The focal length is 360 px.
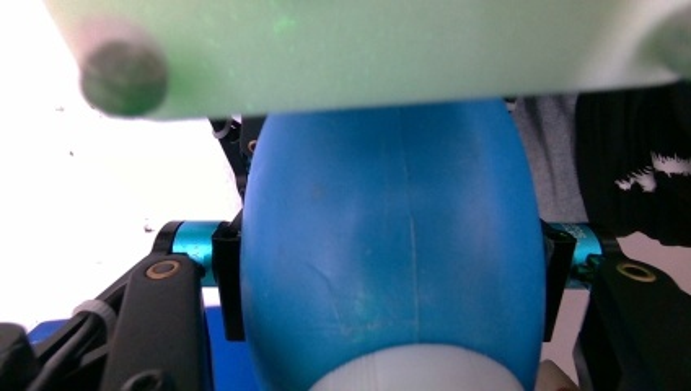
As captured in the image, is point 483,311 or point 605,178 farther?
point 605,178

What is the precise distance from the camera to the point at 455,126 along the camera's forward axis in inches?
2.63

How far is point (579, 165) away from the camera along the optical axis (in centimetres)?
36.1

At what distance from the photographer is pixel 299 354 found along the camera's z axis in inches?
2.42

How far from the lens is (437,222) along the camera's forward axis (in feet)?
0.20

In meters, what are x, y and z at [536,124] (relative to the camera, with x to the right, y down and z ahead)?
(0.202, -0.075, 0.372)

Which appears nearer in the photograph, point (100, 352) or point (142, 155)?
point (100, 352)

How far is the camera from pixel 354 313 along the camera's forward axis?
60 mm

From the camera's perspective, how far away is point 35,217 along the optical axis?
0.28 metres

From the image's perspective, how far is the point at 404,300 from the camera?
6.0 cm

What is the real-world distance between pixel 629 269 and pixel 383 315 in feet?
0.18

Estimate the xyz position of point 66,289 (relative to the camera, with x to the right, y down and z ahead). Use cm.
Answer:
(-24.4, 8.2, 30.6)

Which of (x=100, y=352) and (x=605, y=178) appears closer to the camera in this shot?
(x=100, y=352)

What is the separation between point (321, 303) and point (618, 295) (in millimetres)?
55

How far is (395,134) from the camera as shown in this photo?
0.07 metres

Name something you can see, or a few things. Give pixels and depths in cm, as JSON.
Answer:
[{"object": "blue bottle", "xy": [391, 245], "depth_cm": 6.2}]
